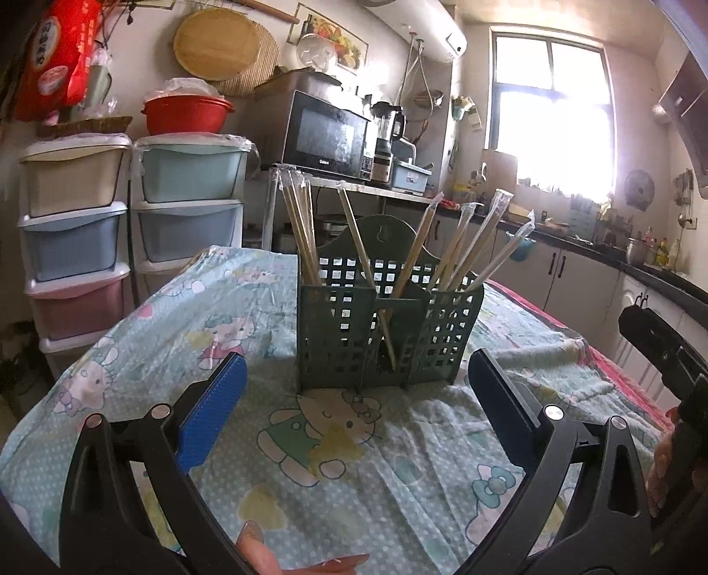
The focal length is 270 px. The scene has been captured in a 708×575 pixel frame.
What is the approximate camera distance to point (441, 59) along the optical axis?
4.803 ft

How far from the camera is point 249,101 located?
85.8 cm

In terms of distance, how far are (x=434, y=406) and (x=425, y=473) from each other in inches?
3.15

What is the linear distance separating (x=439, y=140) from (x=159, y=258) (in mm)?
1899

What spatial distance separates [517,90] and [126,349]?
2.746 meters

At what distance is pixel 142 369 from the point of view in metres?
0.205

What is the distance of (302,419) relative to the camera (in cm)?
20.3

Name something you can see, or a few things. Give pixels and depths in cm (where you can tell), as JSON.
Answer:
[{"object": "counter", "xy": [620, 261]}, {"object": "utensil holder", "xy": [390, 332], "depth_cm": 24.5}, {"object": "tablecloth", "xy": [354, 478], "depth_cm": 15.4}, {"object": "microwave", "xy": [328, 137], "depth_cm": 86.2}]

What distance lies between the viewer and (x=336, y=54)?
1.032 metres

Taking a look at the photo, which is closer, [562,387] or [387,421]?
[387,421]

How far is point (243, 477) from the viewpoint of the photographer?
138 millimetres

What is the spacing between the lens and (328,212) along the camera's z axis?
1466 mm

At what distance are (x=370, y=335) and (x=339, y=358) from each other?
3.5 centimetres

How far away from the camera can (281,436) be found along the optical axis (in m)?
0.182

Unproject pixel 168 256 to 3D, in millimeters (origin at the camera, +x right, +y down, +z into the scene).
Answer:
(-496, -69, 610)

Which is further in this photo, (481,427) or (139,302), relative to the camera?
(139,302)

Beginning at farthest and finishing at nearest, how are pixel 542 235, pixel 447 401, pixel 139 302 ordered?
pixel 542 235 > pixel 139 302 > pixel 447 401

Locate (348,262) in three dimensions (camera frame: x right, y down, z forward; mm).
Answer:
(-4, -21, 285)
